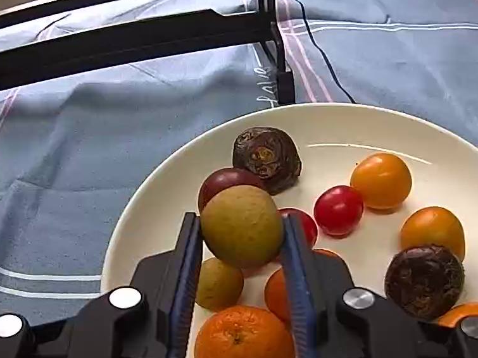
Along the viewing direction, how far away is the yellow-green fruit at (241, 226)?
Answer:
10.8 cm
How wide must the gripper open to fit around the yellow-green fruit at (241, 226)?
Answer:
2.3 cm
